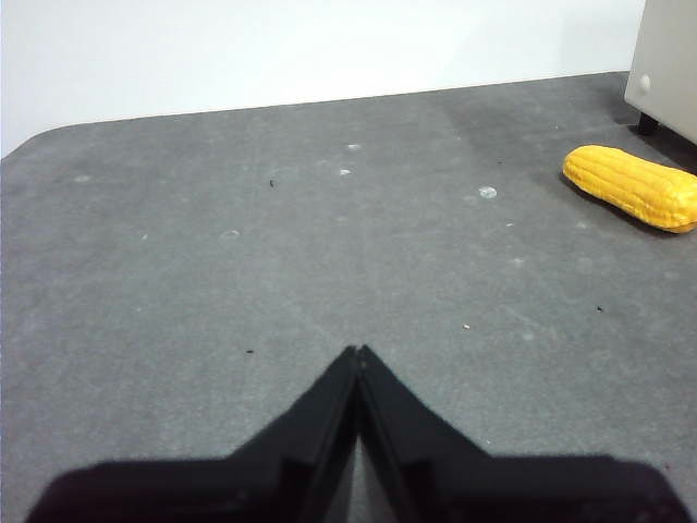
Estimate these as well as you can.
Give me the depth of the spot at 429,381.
26.8 cm
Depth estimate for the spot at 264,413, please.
25.8 cm
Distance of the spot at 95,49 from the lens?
66.3 cm
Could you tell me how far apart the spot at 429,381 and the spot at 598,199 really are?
25.3 cm
